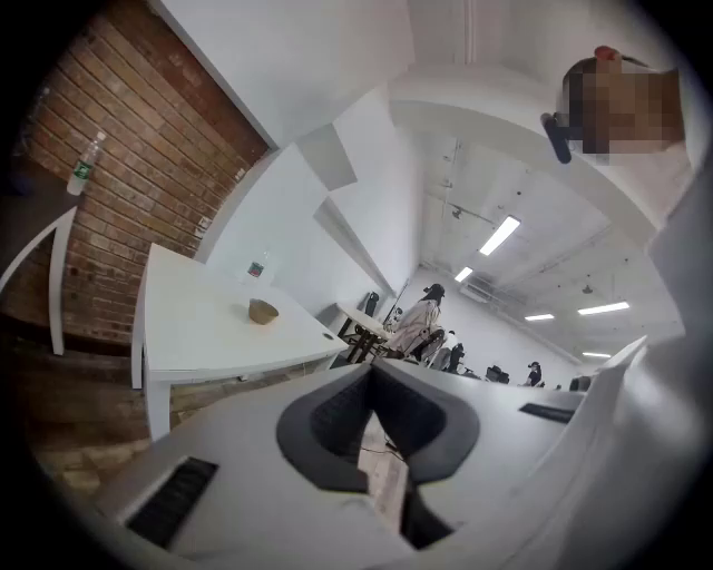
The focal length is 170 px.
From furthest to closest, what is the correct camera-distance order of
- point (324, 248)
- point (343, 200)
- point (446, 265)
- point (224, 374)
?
point (446, 265) → point (324, 248) → point (343, 200) → point (224, 374)

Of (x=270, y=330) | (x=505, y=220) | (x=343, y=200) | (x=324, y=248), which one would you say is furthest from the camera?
(x=505, y=220)

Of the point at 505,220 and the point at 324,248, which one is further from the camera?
the point at 505,220

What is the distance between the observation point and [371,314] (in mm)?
3602

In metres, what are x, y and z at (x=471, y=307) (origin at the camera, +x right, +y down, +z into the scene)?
(3.165, 0.791, 4.450)

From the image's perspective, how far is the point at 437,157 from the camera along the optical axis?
2.129 metres

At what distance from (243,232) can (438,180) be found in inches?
119.75

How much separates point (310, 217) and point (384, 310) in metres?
3.841

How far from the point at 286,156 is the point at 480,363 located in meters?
5.564

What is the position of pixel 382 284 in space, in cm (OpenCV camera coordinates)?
(39.8, 7.1, 366.0)

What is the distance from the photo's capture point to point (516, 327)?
3.925 meters

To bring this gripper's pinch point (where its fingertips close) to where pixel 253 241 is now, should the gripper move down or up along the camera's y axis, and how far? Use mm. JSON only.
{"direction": "up", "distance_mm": 264}

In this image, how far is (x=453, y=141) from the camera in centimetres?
174.3

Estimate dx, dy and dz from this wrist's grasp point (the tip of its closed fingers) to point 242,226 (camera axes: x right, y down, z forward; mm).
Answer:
(-598, -318, 576)

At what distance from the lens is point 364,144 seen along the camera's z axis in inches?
40.37

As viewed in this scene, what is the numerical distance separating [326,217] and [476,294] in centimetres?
482.8

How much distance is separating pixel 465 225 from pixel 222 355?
3881mm

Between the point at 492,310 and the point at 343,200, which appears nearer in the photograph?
the point at 343,200

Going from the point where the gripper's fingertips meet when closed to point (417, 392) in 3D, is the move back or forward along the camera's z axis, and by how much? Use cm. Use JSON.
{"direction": "back", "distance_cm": 4.2}

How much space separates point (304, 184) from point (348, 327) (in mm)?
2099

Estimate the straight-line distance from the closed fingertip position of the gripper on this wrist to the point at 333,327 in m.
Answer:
2.737

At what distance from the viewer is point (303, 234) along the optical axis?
1.297 meters

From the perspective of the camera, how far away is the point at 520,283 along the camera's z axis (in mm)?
3329

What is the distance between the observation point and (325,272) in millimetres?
1814

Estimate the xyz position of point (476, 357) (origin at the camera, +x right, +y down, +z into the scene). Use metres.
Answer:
(3.073, 2.122, 3.897)

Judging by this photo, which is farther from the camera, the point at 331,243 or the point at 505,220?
the point at 505,220

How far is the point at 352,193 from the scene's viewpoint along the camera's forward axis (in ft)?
4.295
